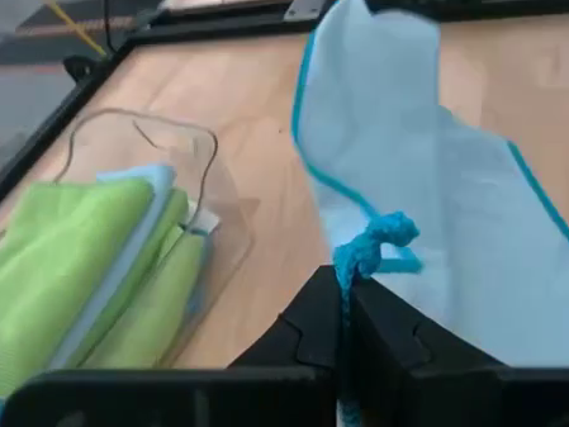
**Question:** please estimate depth for point (x=161, y=57)
**Answer:** roughly 634 mm

**Question:** Distance from camera to point (x=36, y=104): does it exceed 1200 mm? (yes/no)
**Answer:** yes

**Question:** Who is nearer to the camera, point (x=512, y=174) or point (x=521, y=338)?
**Answer:** point (x=521, y=338)

